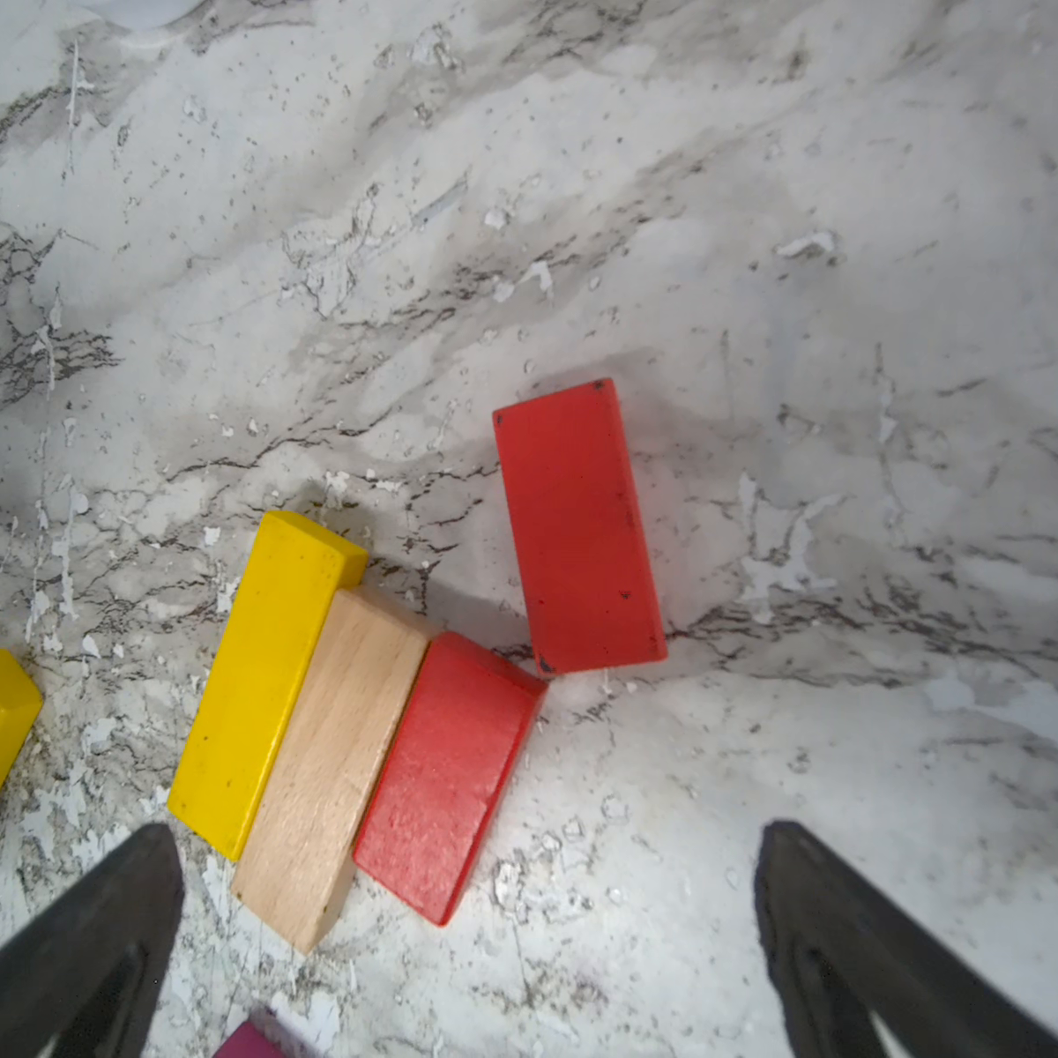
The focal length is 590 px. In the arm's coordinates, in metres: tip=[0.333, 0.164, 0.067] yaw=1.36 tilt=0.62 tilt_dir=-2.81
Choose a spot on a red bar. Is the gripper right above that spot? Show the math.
Red bar: pixel (449, 779)
Where the gripper would land: (540, 748)
Gap right in the image ≈ -0.020 m
Gap up in the image ≈ -0.005 m
Image right, in the arm's axes = (cos(yaw), sin(yaw)) = (cos(1.36), sin(1.36)) = (0.209, 0.978)
Image up, in the arm's axes = (-sin(yaw), cos(yaw)) = (-0.978, 0.209)
Move = gap right · image right + gap up · image up = -0.020 · (0.209, 0.978) + (-0.005) · (-0.978, 0.209) = (0.001, -0.021) m
New position = tip + move = (0.333, 0.164) + (0.001, -0.021) = (0.334, 0.143) m
Distance to move = √(0.001² + (-0.021)²) = 0.021 m
Lined up (within 0.02 m)? 0.021 ≥ 0.02, so no
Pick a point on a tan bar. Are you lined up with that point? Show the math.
Tan bar: pixel (333, 761)
Where the gripper would land: (540, 748)
Gap right in the image ≈ -0.054 m
Gap up in the image ≈ -0.004 m
Image right, in the arm's axes = (cos(yaw), sin(yaw)) = (cos(1.36), sin(1.36)) = (0.209, 0.978)
Image up, in the arm's axes = (-sin(yaw), cos(yaw)) = (-0.978, 0.209)
Move = gap right · image right + gap up · image up = -0.054 · (0.209, 0.978) + (-0.004) · (-0.978, 0.209) = (-0.007, -0.054) m
New position = tip + move = (0.333, 0.164) + (-0.007, -0.054) = (0.326, 0.110) m
Distance to move = √((-0.007)² + (-0.054)²) = 0.054 m
Lined up (within 0.02 m)? 0.054 ≥ 0.02, so no
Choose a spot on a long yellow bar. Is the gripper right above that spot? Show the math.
Long yellow bar: pixel (261, 678)
Where the gripper would land: (540, 748)
Gap right in the image ≈ -0.078 m
Gap up in the image ≈ 0.014 m
Image right, in the arm's axes = (cos(yaw), sin(yaw)) = (cos(1.36), sin(1.36)) = (0.209, 0.978)
Image up, in the arm's axes = (-sin(yaw), cos(yaw)) = (-0.978, 0.209)
Move = gap right · image right + gap up · image up = -0.078 · (0.209, 0.978) + 0.014 · (-0.978, 0.209) = (-0.030, -0.073) m
New position = tip + move = (0.333, 0.164) + (-0.030, -0.073) = (0.303, 0.091) m
Distance to move = √((-0.030)² + (-0.073)²) = 0.079 m
Lined up (within 0.02 m)? 0.079 ≥ 0.02, so no
